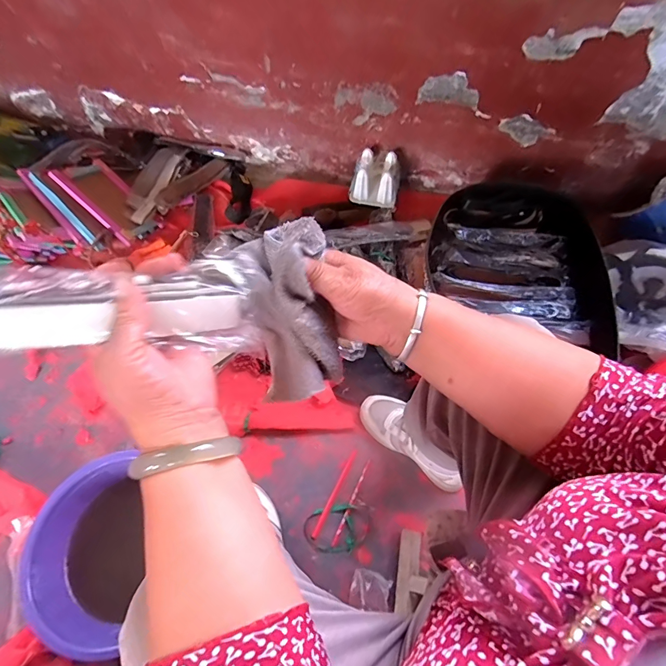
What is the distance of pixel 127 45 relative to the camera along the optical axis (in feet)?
3.13

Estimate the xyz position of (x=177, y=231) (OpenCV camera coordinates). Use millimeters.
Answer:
(-429, -279, 1089)

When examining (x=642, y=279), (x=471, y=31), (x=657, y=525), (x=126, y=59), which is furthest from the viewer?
(x=126, y=59)

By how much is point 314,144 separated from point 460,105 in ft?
1.30

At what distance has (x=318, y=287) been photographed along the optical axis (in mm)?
328

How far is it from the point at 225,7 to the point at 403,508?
1.10 m

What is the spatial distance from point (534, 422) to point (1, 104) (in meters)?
1.69

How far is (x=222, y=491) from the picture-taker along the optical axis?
0.824 feet

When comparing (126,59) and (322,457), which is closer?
(322,457)

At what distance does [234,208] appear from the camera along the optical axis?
1.04 m

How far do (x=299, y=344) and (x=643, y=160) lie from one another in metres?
1.04

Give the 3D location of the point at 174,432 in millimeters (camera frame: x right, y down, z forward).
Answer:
(-104, 65, 259)

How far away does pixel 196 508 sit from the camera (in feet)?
0.78

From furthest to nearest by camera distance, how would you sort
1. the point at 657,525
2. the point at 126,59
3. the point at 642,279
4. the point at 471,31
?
the point at 126,59
the point at 642,279
the point at 471,31
the point at 657,525

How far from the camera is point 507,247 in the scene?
0.88 metres

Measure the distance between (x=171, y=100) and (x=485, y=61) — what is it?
79.3 cm

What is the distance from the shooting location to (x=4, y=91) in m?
1.18

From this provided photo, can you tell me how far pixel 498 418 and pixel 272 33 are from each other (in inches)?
36.95

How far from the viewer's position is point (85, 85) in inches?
43.03

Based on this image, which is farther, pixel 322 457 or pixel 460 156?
pixel 460 156

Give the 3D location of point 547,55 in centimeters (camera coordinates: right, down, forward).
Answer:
(43.0, -55.7, 79.3)

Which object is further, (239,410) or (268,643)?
(239,410)

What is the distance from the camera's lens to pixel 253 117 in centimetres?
106.6
